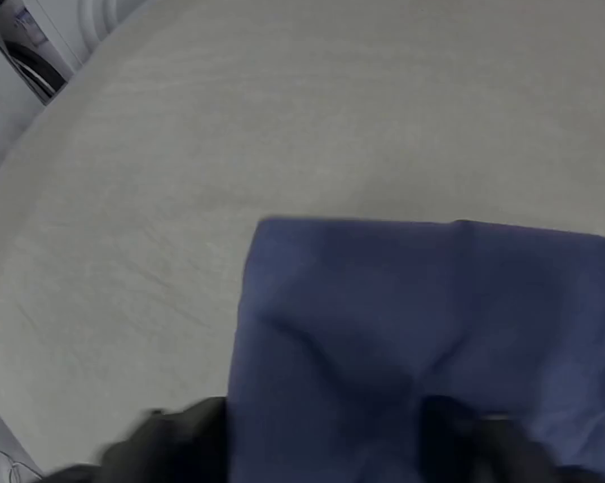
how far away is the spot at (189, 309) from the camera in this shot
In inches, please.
7.3 inches
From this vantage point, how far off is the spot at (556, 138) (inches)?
7.3 inches
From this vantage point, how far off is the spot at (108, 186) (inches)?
10.2 inches
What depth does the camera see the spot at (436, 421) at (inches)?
3.6 inches
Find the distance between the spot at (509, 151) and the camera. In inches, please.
7.4 inches
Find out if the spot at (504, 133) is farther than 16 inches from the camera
No
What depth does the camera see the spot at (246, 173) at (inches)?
8.9 inches
